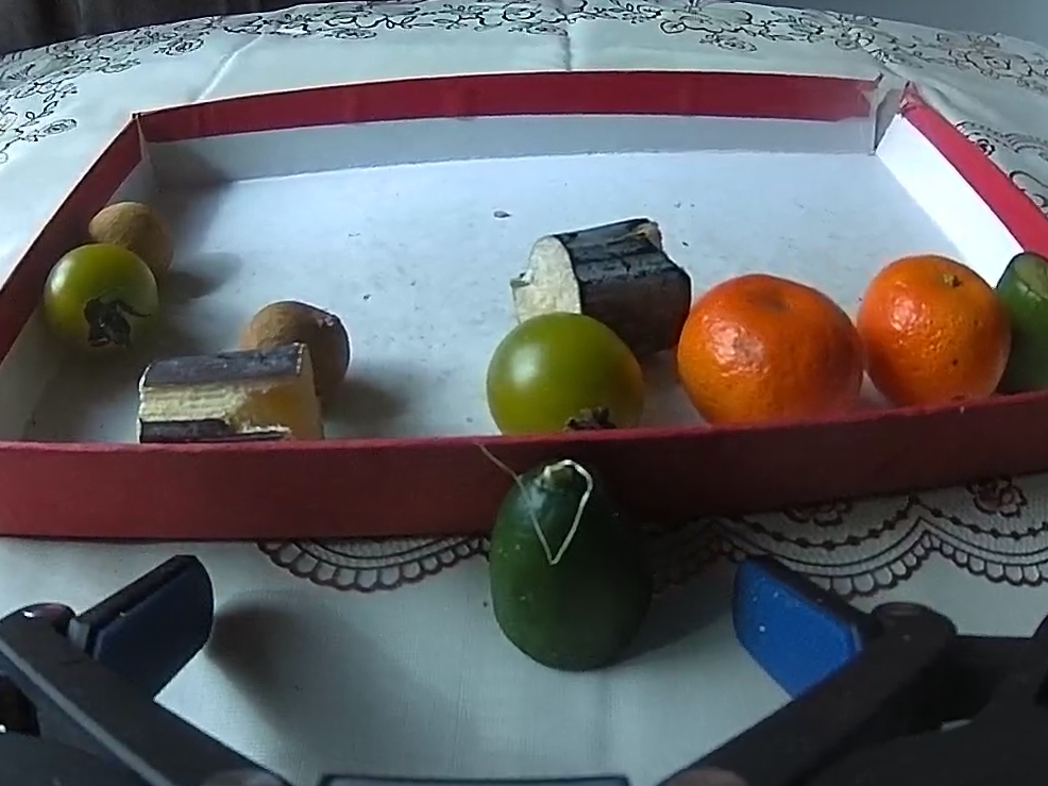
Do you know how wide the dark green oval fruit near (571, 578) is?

0.027 metres

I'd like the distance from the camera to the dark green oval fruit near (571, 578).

0.128 metres

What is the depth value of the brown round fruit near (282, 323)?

0.183 metres

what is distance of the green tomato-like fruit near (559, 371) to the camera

0.161 metres

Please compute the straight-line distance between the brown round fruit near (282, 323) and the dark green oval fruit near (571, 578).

0.094 metres

